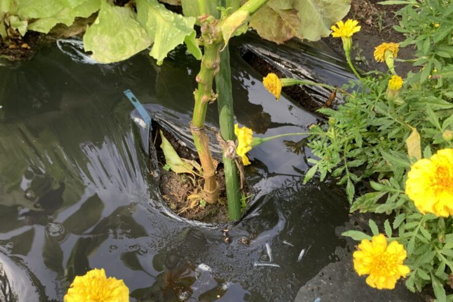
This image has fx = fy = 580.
farther from viewpoint the planting hole in mulch near (187, 183) vs the green plant stem near (202, 108):
planting hole in mulch
